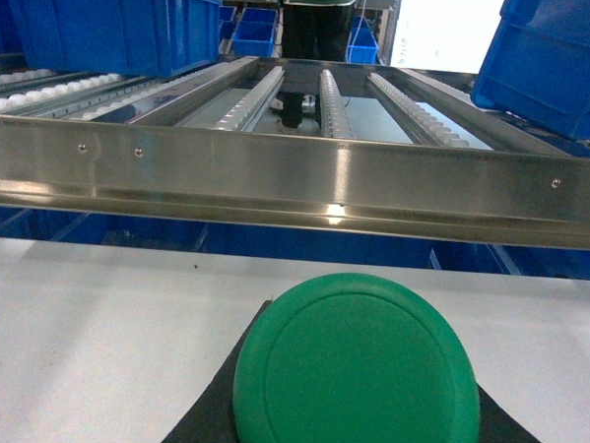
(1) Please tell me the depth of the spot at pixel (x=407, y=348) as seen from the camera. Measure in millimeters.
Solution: 69 mm
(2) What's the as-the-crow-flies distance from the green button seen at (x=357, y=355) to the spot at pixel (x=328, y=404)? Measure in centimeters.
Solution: 0.9 cm
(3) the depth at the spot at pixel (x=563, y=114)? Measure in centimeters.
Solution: 44.2 cm
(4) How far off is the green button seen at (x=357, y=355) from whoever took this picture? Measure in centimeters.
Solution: 6.4 cm
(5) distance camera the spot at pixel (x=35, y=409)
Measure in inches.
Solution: 12.6 in
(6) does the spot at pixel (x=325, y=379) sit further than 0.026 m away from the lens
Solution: Yes
